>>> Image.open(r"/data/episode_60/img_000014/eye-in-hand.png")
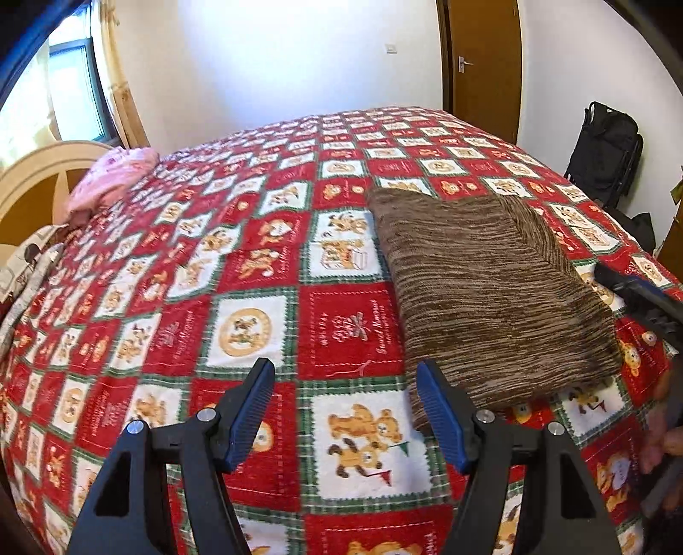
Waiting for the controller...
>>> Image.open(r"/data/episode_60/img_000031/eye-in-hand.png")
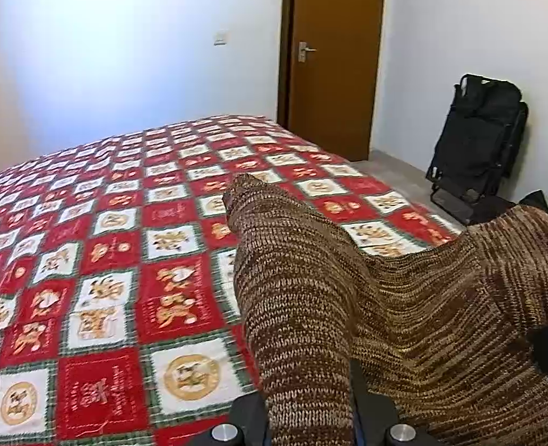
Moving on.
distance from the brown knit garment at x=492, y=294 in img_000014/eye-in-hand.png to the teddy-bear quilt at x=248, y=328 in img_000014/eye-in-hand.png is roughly 20.6 centimeters
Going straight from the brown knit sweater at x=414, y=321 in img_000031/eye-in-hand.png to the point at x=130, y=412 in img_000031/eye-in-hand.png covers 23.7 centimeters.
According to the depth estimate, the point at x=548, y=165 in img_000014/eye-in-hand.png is 166.1 centimeters from the camera.
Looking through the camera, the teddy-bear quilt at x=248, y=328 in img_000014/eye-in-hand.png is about 22.4 centimeters away.
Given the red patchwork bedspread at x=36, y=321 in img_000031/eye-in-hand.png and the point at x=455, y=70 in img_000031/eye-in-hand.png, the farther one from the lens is the point at x=455, y=70 in img_000031/eye-in-hand.png.
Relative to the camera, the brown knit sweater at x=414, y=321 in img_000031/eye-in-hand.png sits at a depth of 13.7 centimeters.
